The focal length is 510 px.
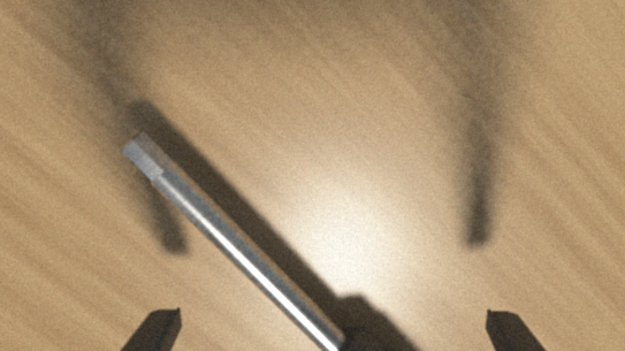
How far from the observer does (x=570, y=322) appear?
0.14m

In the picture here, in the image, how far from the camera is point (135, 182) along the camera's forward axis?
0.429 ft

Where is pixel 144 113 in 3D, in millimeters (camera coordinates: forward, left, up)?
(125, 41, 15)

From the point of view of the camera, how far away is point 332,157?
0.13 meters

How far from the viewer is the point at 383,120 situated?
12.5cm

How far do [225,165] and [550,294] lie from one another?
9.6 centimetres

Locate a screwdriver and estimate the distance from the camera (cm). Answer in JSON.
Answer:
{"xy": [336, 345], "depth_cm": 13.2}

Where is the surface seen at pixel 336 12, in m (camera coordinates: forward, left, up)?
(0.116, -0.006, 0.037)

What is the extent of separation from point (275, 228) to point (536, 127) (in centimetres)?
7.1

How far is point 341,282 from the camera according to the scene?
140 mm

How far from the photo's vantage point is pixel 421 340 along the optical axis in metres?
0.15

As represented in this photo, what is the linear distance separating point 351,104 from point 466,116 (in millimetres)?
29

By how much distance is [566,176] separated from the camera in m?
0.13

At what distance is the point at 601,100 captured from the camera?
123 mm
